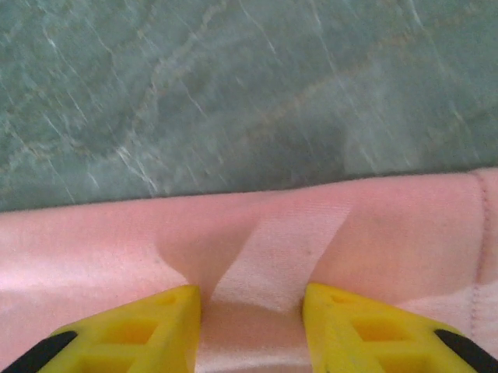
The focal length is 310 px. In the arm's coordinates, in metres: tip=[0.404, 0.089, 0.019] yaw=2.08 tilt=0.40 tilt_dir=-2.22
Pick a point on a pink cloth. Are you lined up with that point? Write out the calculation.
Pink cloth: at (408, 242)
Where the gripper would land: (253, 298)
Error right in the picture ~ 0.044 m
Error up in the picture ~ 0.019 m
Picture right, in the arm's axes = (cos(yaw), sin(yaw)) = (cos(2.08), sin(2.08)) = (-0.487, 0.873)
Picture up, in the arm's axes = (-sin(yaw), cos(yaw)) = (-0.873, -0.487)
Move = error right * picture right + error up * picture up = 0.044 * (-0.487, 0.873) + 0.019 * (-0.873, -0.487) = (-0.038, 0.029) m
New position = tip + move = (0.404, 0.089) + (-0.038, 0.029) = (0.366, 0.118) m
Length of the move = sqrt((-0.038)**2 + 0.029**2) = 0.048 m
Lined up (within 0.02 m)? 0.048 >= 0.02, so no
